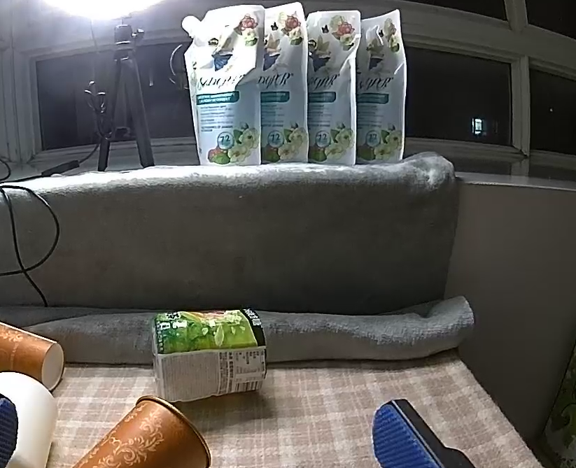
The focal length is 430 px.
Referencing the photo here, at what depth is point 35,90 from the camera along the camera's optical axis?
3.507 feet

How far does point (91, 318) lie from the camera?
429mm

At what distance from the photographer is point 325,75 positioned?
0.555 metres

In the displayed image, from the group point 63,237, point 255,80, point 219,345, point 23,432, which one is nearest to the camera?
point 23,432

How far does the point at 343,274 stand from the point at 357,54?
0.299 m

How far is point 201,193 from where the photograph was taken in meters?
0.443

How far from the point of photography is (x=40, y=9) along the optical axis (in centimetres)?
98.1

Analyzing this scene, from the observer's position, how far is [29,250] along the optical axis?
42.6cm

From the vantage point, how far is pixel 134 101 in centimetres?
50.3

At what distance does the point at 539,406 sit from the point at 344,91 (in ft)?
1.892

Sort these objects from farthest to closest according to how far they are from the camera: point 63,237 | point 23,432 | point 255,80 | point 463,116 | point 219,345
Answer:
1. point 463,116
2. point 255,80
3. point 63,237
4. point 219,345
5. point 23,432

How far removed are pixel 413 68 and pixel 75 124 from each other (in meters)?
1.030

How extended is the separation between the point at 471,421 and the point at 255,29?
0.501m

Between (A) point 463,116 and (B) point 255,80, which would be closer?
(B) point 255,80

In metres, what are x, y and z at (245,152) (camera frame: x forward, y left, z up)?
(0.549, 0.053, 0.106)

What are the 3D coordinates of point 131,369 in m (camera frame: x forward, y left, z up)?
(0.420, 0.164, -0.144)

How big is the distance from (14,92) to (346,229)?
107.1 centimetres

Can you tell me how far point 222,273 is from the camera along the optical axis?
46.7cm

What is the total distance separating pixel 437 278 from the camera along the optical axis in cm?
50.2

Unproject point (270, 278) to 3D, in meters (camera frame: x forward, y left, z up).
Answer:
(0.476, 0.019, -0.048)

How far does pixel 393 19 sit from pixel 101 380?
585mm

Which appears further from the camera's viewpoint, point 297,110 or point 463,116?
point 463,116

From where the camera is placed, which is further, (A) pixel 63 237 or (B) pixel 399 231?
(B) pixel 399 231
